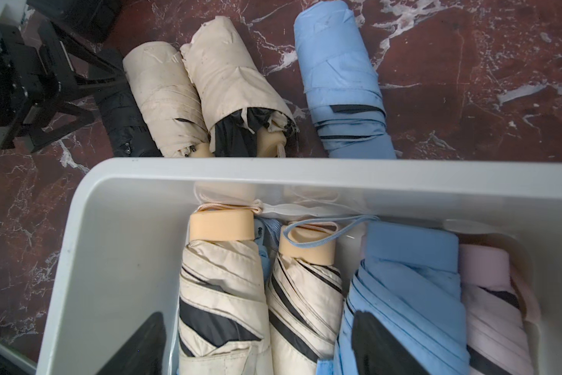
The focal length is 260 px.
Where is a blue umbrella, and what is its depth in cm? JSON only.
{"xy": [340, 79], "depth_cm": 22.9}
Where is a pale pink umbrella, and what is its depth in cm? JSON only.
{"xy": [495, 321], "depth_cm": 15.0}
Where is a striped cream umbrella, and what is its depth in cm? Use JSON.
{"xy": [220, 301], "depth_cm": 18.3}
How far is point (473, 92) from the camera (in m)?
0.229
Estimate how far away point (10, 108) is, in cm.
22.8
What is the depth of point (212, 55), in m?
0.263
